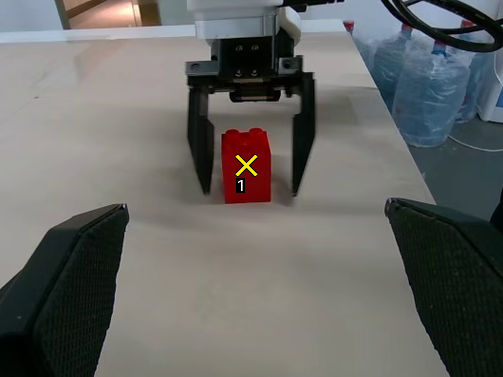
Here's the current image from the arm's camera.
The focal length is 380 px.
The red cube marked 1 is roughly 0.031 m across.
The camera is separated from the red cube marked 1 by 0.234 m.
